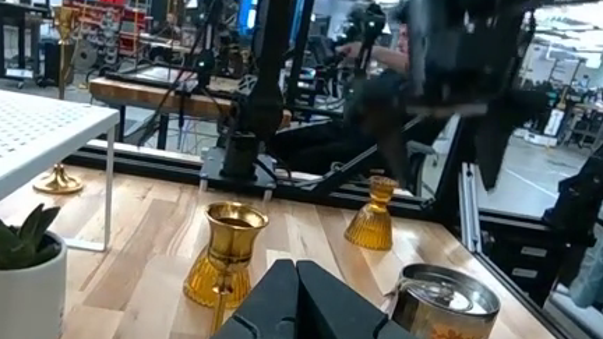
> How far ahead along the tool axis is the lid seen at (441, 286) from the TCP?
Estimated 21.5 cm.
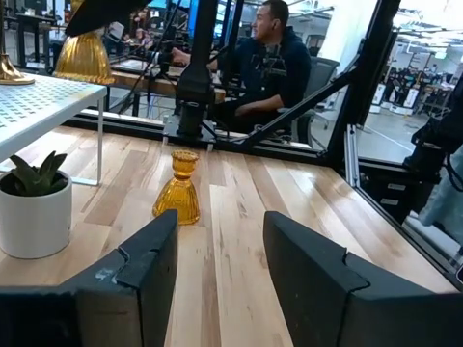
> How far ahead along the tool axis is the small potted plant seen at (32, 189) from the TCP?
Estimated 20.2 cm.
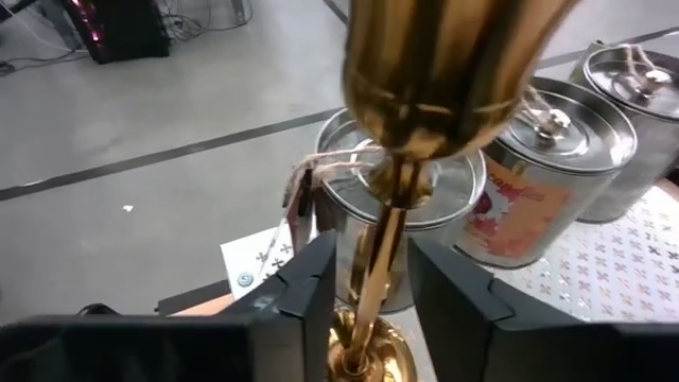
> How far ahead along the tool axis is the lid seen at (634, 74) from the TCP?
Estimated 13.1 cm.
